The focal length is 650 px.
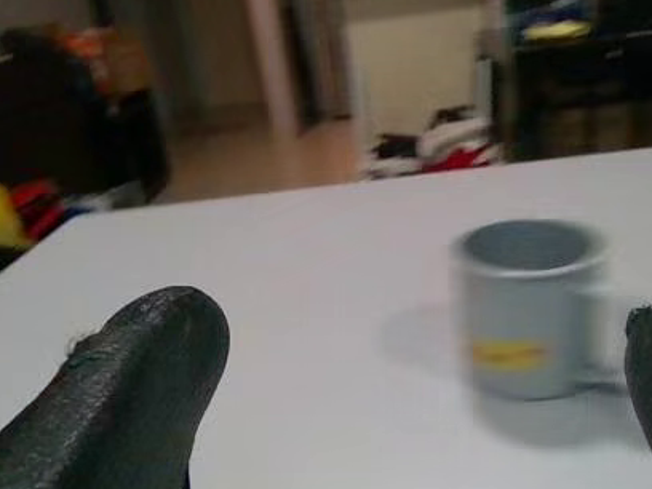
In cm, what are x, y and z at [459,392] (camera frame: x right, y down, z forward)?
(7.9, 8.9, 38.1)

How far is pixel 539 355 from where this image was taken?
0.344m

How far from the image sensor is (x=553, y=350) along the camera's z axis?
0.342 meters

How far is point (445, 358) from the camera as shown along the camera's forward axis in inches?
16.36

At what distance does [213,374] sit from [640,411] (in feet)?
0.210

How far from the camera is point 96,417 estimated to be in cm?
6.7

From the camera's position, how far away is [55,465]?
0.203 ft

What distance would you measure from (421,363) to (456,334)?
0.038 metres

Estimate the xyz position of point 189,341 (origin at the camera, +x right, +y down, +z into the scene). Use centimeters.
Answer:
(-1.8, 1.3, 8.6)

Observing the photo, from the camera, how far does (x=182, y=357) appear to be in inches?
3.29

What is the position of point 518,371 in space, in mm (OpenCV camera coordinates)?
(106, 71, 351)

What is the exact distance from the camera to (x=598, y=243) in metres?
0.342

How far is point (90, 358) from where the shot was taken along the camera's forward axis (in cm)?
7.5

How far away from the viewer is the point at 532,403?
0.359 meters
